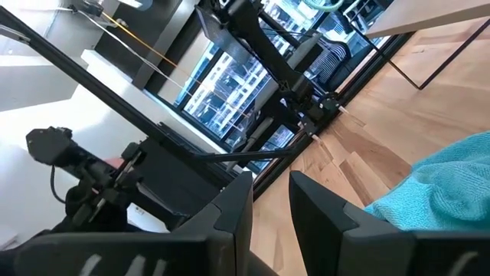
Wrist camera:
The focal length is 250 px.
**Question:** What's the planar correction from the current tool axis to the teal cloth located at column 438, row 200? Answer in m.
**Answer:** Right: 0.162m, down: 0.076m

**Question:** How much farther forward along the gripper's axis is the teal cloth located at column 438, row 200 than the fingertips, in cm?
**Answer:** Approximately 9.5cm

